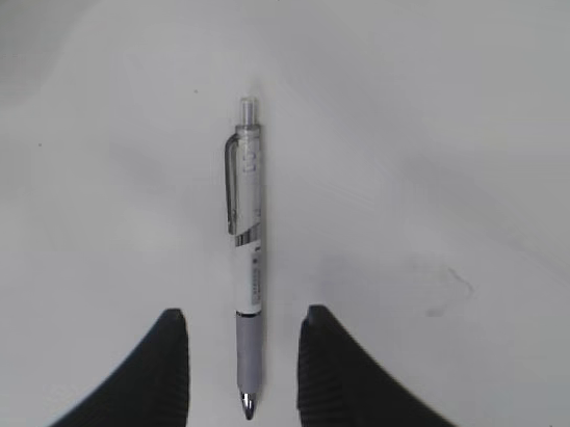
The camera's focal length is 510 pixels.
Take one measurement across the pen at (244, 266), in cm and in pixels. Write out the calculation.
Real span ≈ 14.9 cm
Opposite edges: (242, 100), (247, 419)
Span in the image = sqrt((247 - 242)^2 + (419 - 100)^2) = 319 px
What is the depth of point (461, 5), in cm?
19.3
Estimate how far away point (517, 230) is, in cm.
21.0
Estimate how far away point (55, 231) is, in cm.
24.6
